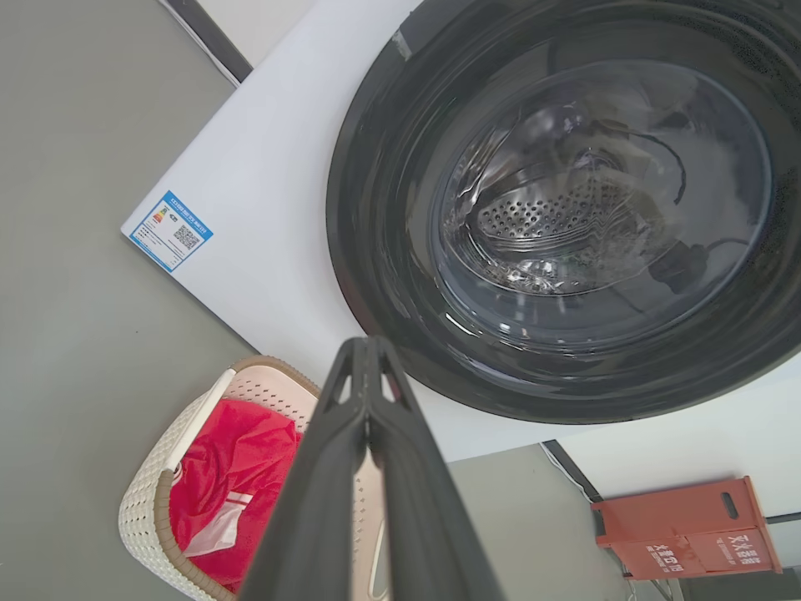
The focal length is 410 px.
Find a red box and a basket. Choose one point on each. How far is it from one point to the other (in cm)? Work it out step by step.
Red box: at (689, 527), depth ~ 113.8 cm
Basket: at (152, 508), depth ~ 30.5 cm
Offset across the image ~ 122.2 cm
Depth offset = 113.8 - 30.5 = 83.3 cm
Straight-line distance = sqrt(offset across the image**2 + depth offset**2) = sqrt(122.2**2 + 83.3**2) = 147.9 cm
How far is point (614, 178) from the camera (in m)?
0.381
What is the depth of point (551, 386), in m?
0.469
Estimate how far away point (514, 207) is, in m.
0.422
